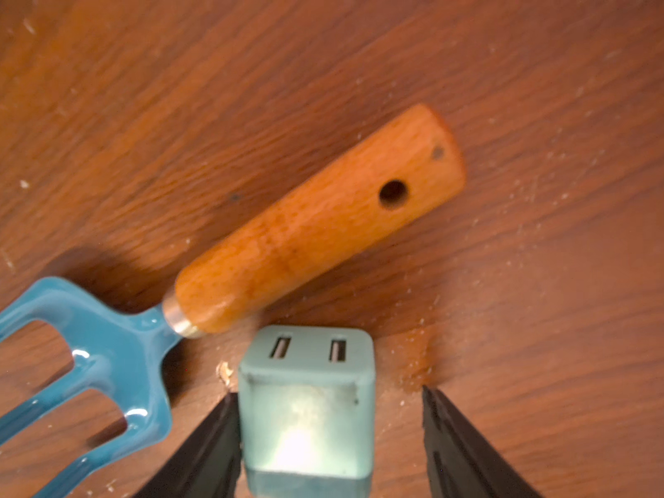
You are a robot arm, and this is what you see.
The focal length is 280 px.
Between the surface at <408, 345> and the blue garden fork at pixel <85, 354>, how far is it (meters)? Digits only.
0.120
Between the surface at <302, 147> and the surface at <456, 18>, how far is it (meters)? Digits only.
0.051
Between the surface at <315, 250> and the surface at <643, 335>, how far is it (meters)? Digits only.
0.114
